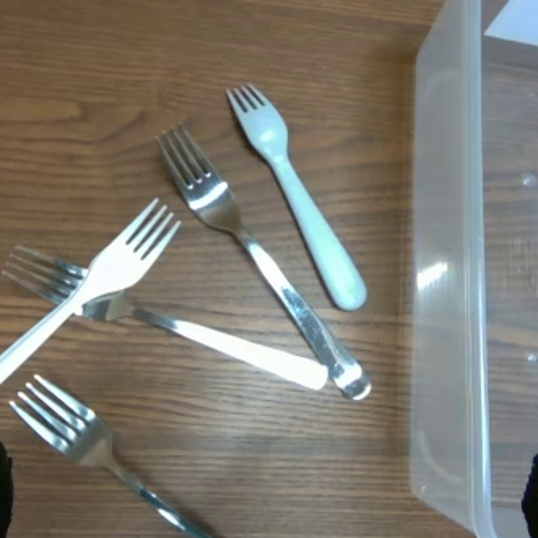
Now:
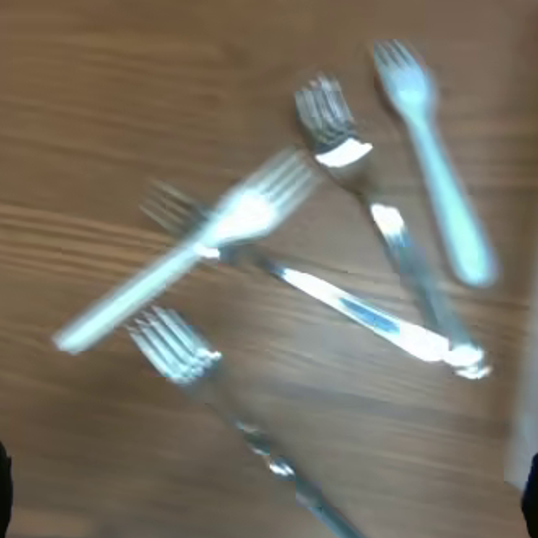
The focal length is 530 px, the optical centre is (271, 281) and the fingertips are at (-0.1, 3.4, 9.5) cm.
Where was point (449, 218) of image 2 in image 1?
[318, 247]
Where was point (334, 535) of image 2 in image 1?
out of view
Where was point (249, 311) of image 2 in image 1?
[134, 365]
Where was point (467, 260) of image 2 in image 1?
[342, 286]
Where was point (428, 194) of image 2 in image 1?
[299, 226]
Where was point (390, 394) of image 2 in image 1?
[286, 428]
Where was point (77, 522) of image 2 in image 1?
out of view
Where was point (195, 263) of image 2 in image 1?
[69, 324]
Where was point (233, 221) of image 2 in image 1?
[100, 276]
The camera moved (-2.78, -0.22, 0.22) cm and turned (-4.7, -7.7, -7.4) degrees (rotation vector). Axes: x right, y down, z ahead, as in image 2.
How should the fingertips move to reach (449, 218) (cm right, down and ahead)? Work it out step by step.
Match in image 1: (318, 247)
Lens distortion: small
With the camera's turn undone = (318, 247) rotated by (4.7, 7.7, 7.4) degrees = (399, 213)
Disparity in x = 399 - 449 = -50 px
Pixels from centre = 399 - 271 = 128 px
Depth = (focal length × move right - pixels from centre × move ahead) / disparity = (530 × (-2.78) - 128 × 0.22) / (-50) = (-1473.4 - 28.16) / (-50) = -1501.56 / (-50) = 30.0 cm
Right of the camera = (x - centre x) × depth / focal length = (449 - 271) × 30.0 / 530 = 10.1 cm
Down from the camera = (y - centre y) × depth / focal length = (218 - 281) × 30.0 / 530 = -3.6 cm
Offset = (right, down, depth) - fingertips = (10.1, -3.6, 30.0) - (-0.1, 3.4, 9.5) = (10.2, -7.0, 20.5) cm
Between the fingers? no
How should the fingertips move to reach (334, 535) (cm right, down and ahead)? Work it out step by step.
Match in image 1: out of view, so can't triangulate
Depth ≈ 28.6 cm
Right of the camera = (x - centre x) × depth / focal length = (334 - 271) × 28.6 / 530 = 3.4 cm
Down from the camera = (y - centre y) × depth / focal length = (535 - 281) × 28.6 / 530 = 13.7 cm
Offset = (right, down, depth) - fingertips = (3.4, 13.7, 28.6) - (-0.1, 3.4, 9.5) = (3.5, 10.3, 19.1) cm
Between the fingers? no
